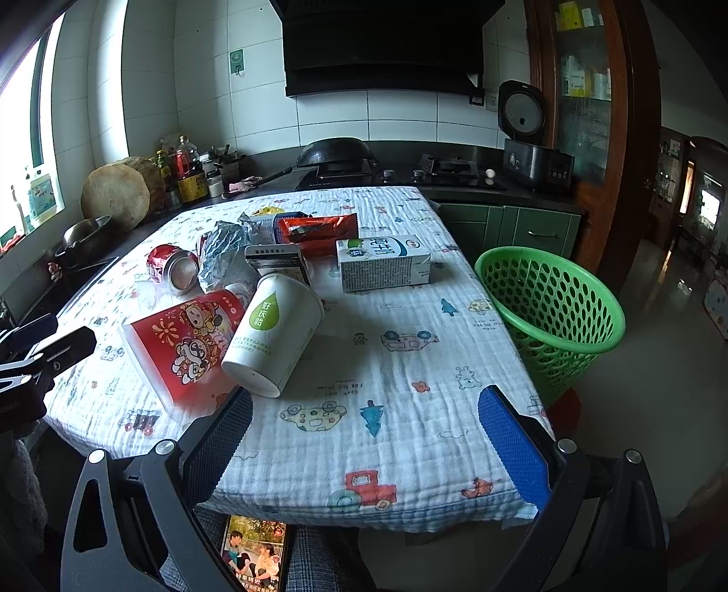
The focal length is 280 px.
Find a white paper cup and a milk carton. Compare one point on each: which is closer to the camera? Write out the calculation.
White paper cup: at (273, 334), depth: about 20.0 cm
Milk carton: at (382, 262), depth: about 31.6 cm
Comparison: 20.0 < 31.6
Closer to the camera: white paper cup
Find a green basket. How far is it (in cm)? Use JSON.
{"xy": [553, 310], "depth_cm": 47.3}
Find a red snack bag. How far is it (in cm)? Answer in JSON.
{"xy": [316, 228], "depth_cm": 34.4}
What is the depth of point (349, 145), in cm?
94.0
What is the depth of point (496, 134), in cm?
109.7
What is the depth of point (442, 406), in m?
0.205
